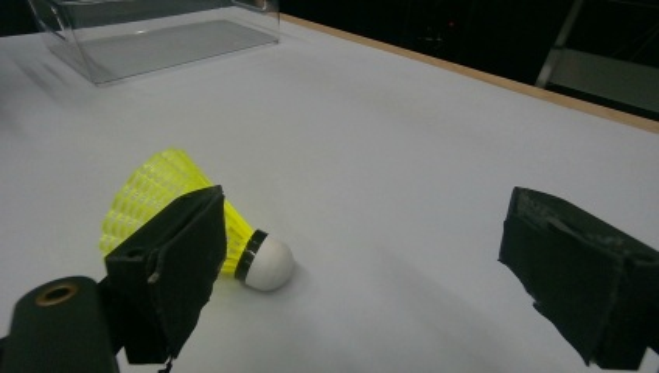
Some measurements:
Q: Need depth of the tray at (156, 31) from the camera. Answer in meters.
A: approximately 0.36m
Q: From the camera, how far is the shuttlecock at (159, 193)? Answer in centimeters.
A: approximately 16cm
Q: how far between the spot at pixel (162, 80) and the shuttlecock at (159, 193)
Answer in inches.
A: approximately 10in
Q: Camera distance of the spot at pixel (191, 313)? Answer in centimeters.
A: approximately 7cm
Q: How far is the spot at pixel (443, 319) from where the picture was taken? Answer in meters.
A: approximately 0.16m
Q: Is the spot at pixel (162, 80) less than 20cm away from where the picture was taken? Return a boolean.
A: false
